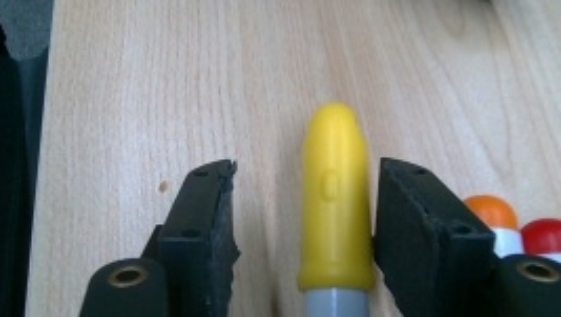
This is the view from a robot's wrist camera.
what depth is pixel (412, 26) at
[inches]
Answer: I'd estimate 5.7 in.
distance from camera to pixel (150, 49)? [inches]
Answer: That's 5.4 in.
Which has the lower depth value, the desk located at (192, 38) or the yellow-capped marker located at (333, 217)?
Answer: It looks like the yellow-capped marker is nearer.
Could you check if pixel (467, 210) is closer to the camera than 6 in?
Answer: Yes.
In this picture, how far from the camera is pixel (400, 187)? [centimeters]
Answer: 8.1 cm or so.
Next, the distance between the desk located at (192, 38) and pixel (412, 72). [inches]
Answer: approx 2.7 in
